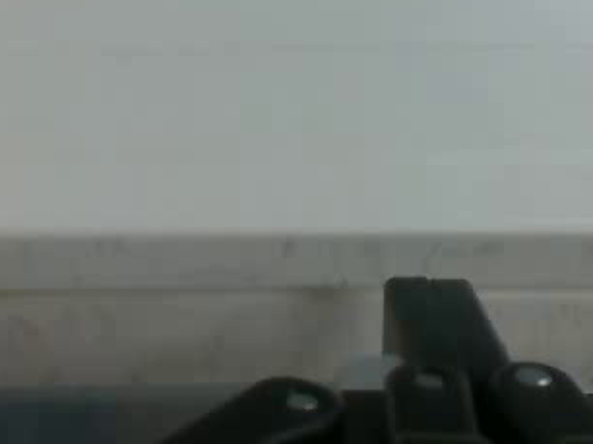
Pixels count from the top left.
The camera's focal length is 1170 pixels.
1. Pixel column 570, row 30: less than 4 in from camera?
no
2. Estimate how far from the lens pixel column 115, row 0 is. Answer in a sentence.
Pixel column 115, row 0 has a depth from the camera of 10.2 in.
3. How far does pixel column 497, row 90 lie from the point of view of this shot? Answer in a sentence.
Seen from the camera, pixel column 497, row 90 lies at a depth of 9.8 in.
4. camera to pixel column 262, row 53 distance pls
Answer in a sentence.
The camera is separated from pixel column 262, row 53 by 9.9 in.
5. what depth is pixel column 526, row 66 at
Answer in a sentence.
Measured from the camera, pixel column 526, row 66 is 10.0 in away.
6. How far back from the lens is pixel column 425, row 68? Answer in a sentence.
In camera coordinates, pixel column 425, row 68 has a depth of 9.9 in.
